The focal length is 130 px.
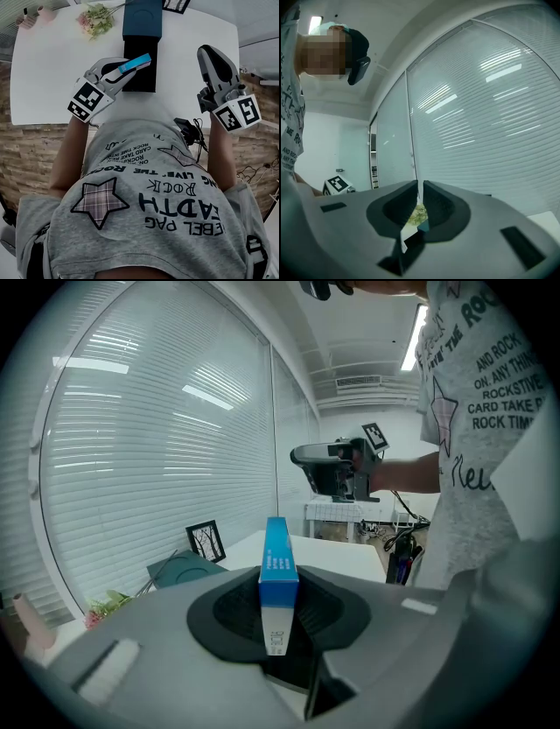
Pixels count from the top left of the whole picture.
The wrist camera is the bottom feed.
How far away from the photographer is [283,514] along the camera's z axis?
1088 millimetres

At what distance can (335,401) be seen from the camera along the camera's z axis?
2.49 m

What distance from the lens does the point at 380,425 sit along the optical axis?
8.364ft

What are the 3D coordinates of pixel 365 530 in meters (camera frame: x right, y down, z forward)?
(1.788, 0.570, 2.437)

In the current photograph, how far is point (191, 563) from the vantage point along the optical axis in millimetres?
307

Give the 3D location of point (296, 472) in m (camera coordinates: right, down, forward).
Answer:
(0.173, -0.320, 1.347)

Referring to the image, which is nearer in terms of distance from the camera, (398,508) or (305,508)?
(305,508)

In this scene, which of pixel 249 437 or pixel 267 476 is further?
pixel 267 476

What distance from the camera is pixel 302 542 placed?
0.62 m

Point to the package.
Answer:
[278,574]

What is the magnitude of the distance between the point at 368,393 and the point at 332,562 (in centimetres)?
368.2

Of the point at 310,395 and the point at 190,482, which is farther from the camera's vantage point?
the point at 310,395

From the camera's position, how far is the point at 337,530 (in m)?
2.75

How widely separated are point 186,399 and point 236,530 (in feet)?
1.98

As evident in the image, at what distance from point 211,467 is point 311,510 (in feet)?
4.46

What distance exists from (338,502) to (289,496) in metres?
0.74

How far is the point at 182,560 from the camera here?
1.045 feet

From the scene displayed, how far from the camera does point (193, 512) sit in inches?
17.03
